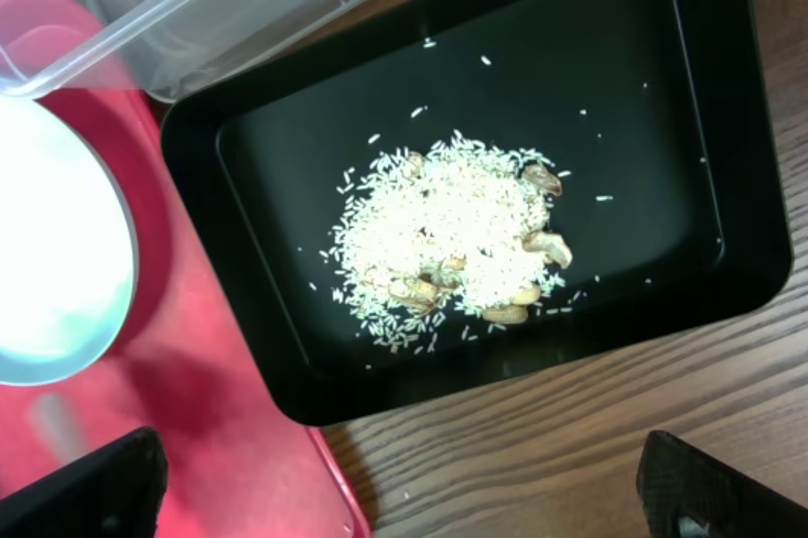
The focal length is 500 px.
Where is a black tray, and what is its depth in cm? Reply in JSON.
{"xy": [682, 243], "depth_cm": 26.6}
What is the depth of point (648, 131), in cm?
25.2
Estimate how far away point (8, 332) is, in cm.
32.1
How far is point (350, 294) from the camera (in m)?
0.29
